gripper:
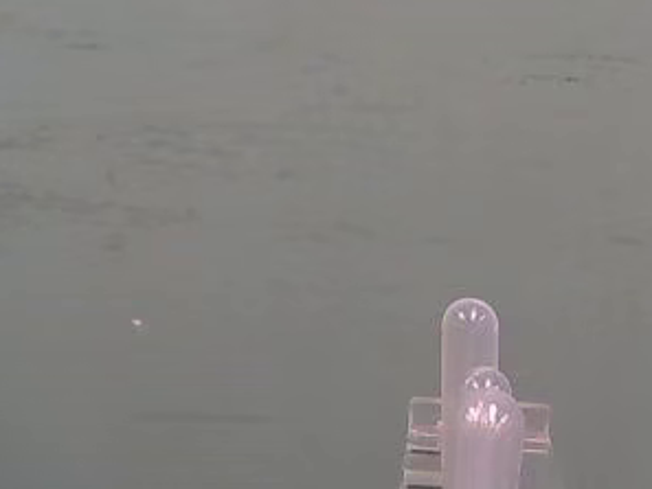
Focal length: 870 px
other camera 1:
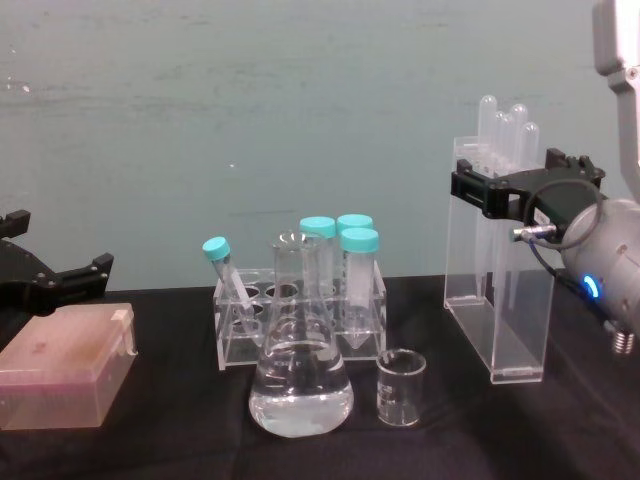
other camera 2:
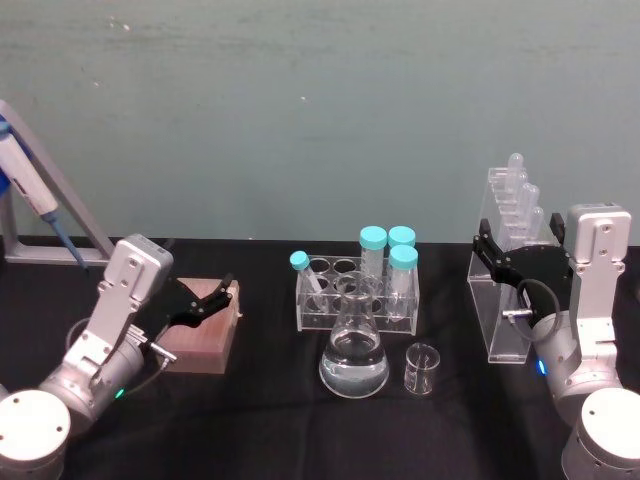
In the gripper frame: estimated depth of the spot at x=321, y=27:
681 millimetres
